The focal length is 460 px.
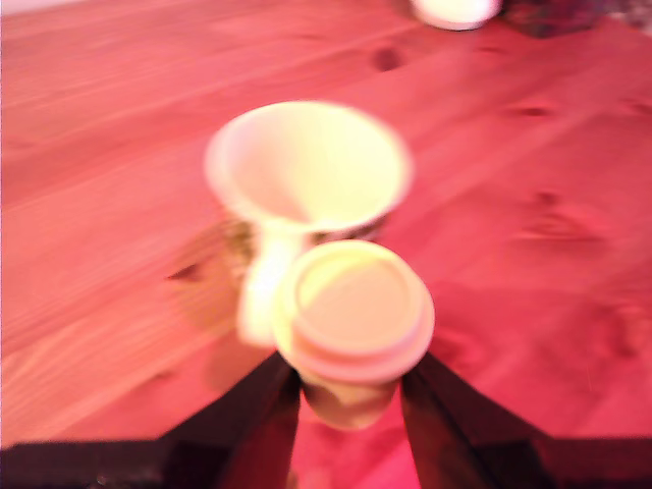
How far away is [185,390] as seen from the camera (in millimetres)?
208

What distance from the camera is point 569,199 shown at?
0.32 metres

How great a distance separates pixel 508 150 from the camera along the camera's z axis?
0.34 meters

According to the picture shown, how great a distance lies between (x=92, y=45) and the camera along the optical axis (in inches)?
14.81

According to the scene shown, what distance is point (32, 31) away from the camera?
381 millimetres

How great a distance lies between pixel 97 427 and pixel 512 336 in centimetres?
20.2

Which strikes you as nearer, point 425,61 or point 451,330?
point 451,330

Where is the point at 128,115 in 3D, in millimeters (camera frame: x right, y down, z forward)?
(-136, -90, 324)

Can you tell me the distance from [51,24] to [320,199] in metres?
0.32

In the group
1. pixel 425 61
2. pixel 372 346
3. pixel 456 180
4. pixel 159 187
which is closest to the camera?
pixel 372 346

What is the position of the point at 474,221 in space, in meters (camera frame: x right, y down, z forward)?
(0.095, -0.015, 0.294)

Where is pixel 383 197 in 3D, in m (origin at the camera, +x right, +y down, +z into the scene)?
(0.025, -0.020, 0.193)

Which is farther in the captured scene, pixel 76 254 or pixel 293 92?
pixel 293 92

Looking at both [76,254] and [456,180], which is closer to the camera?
[76,254]

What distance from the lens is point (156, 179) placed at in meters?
0.29

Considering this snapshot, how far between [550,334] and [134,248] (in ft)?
0.75

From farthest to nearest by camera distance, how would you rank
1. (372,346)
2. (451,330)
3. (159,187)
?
(159,187) → (451,330) → (372,346)

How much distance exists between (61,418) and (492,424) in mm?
184

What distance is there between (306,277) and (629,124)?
394 millimetres

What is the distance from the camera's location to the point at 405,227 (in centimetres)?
28.5

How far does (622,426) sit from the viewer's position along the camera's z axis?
0.22 metres

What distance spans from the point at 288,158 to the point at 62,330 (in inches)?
5.29

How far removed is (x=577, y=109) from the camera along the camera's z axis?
0.39m
